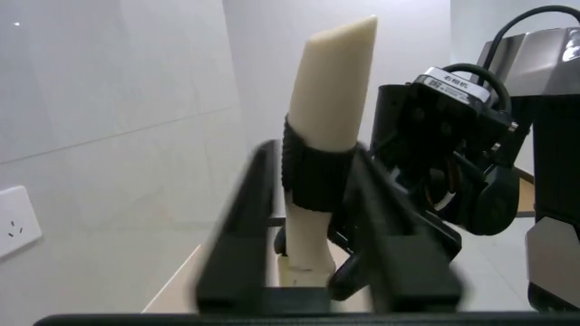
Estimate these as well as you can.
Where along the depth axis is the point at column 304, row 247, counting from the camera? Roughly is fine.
4 inches

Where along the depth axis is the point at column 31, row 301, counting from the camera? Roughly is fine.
15 inches

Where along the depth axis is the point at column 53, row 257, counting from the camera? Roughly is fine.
16 inches

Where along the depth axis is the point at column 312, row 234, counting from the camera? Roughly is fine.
4 inches

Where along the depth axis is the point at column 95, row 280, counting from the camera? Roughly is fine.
19 inches

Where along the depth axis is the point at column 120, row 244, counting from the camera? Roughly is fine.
21 inches

